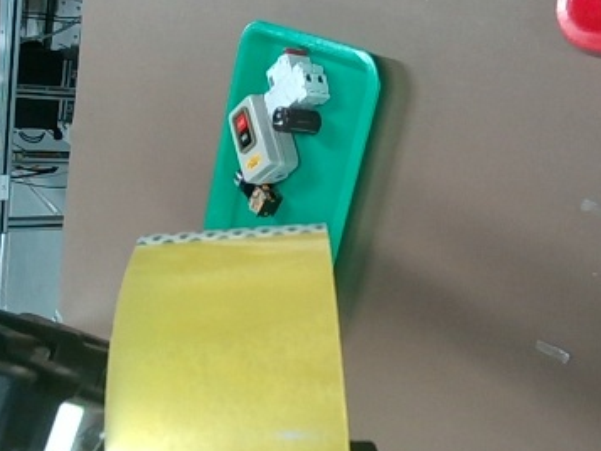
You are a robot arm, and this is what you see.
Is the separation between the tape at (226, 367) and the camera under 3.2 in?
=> No
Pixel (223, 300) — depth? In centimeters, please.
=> Around 14.7 cm.
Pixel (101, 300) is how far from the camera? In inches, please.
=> I'd estimate 51.7 in.
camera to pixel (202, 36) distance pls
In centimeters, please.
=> About 98.2 cm.
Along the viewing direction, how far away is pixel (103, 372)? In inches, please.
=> About 8.8 in from the camera.
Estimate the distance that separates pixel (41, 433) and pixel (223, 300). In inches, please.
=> roughly 3.9 in
